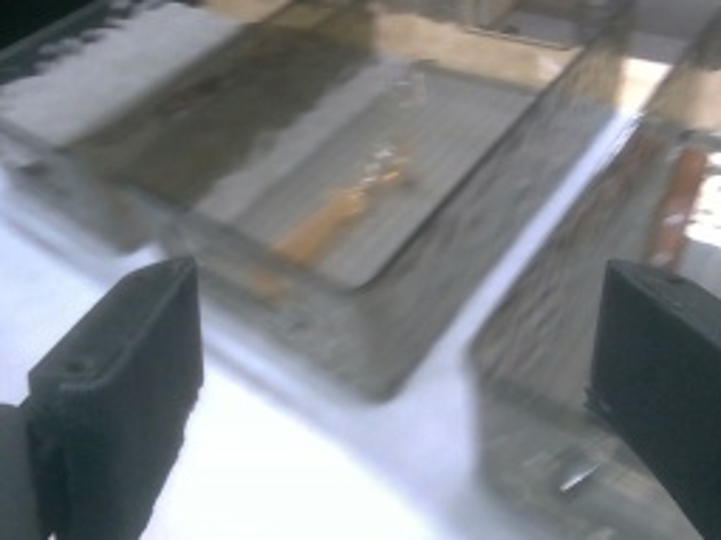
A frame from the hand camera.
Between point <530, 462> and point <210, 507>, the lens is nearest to point <530, 462>.
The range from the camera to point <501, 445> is 0.20 m.
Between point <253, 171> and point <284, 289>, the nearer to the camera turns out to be point <284, 289>.
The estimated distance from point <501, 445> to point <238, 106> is 0.23 m.
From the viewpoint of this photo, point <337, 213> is 0.35 m away.
